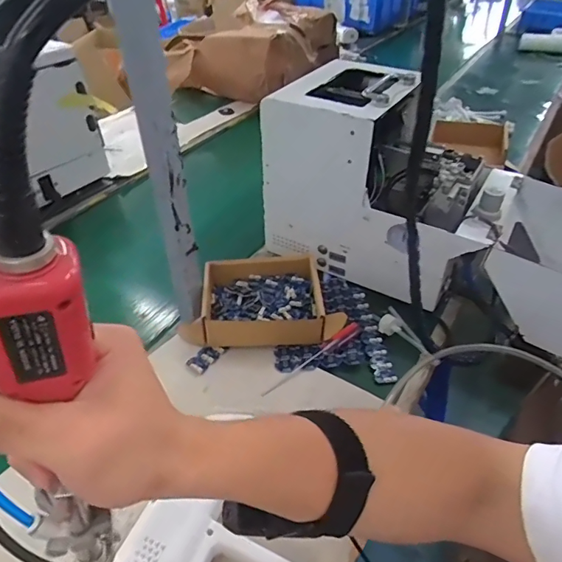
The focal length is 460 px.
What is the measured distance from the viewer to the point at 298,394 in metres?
0.59

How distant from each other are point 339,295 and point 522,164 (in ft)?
2.75

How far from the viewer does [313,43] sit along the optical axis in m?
1.32

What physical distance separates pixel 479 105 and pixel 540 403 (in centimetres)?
103.9

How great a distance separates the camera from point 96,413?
20.0 centimetres

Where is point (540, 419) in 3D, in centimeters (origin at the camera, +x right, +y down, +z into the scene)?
(47.1, 25.1, 83.3)

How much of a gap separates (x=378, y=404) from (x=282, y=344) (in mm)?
151

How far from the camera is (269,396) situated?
0.58 metres

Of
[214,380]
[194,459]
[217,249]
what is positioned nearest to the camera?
[194,459]

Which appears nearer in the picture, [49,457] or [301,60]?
[49,457]

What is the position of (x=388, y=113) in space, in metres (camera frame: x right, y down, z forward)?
(0.155, -0.242, 0.664)

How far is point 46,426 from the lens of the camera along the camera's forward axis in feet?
0.61

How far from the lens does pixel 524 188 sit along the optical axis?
705mm

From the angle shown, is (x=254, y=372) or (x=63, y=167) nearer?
(x=254, y=372)

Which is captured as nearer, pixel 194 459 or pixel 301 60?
pixel 194 459

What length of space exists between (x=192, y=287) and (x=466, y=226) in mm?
378

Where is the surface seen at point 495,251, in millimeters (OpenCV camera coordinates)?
(269, -38, 576)

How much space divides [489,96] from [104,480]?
180.4 cm

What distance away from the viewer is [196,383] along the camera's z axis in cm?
58.2

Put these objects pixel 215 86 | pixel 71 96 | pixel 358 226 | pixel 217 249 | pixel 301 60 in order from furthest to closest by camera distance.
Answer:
pixel 217 249, pixel 215 86, pixel 301 60, pixel 71 96, pixel 358 226

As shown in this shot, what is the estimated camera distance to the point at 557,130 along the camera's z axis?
85.68 inches

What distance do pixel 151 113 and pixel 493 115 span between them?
53.70 inches

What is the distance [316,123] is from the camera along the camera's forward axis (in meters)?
0.61
